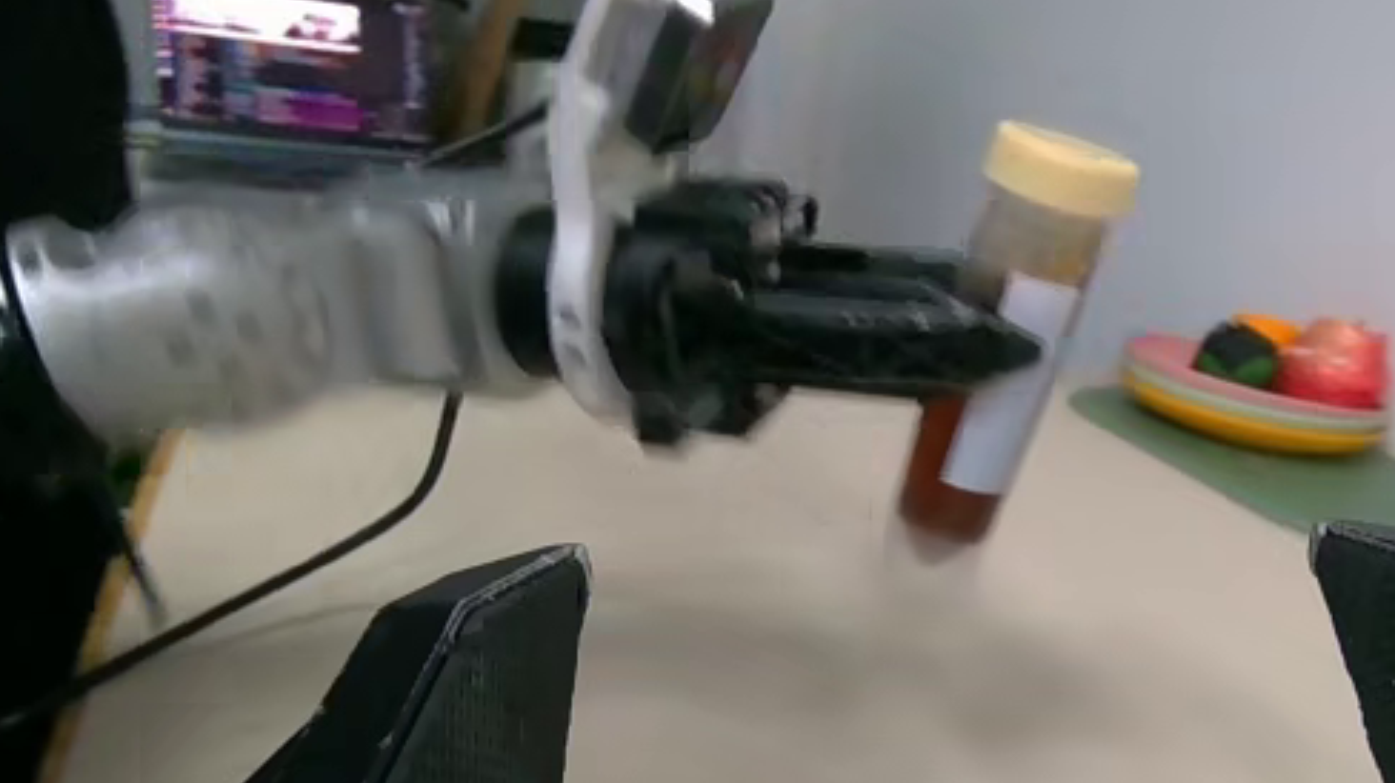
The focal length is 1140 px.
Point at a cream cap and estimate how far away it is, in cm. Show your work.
Position in the image: (1047, 167)
Edges: (989, 151), (1135, 193)
Span in the image = sqrt((1135 - 989)**2 + (193 - 151)**2) = 152 px
True span ~ 4.1 cm
Depth = focal length * true span / span in the image = 1140 * 4.1 / 152 = 30.8 cm
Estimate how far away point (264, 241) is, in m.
0.300
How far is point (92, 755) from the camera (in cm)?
32.0
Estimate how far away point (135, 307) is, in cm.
29.3
